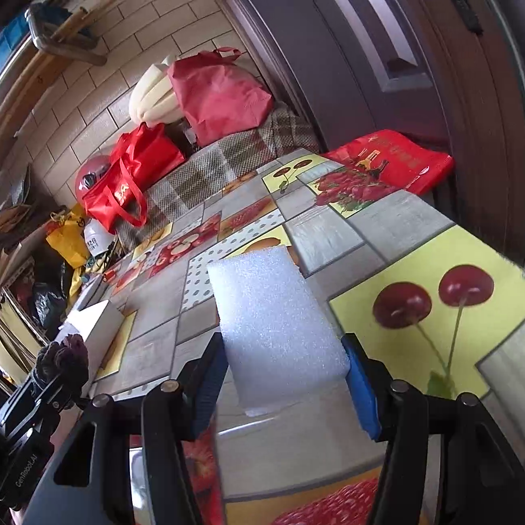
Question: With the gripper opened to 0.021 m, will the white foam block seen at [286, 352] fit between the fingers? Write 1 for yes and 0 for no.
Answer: 0

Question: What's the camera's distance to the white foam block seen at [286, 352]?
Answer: The z-distance from the camera to the white foam block seen at [286, 352] is 0.103 m.

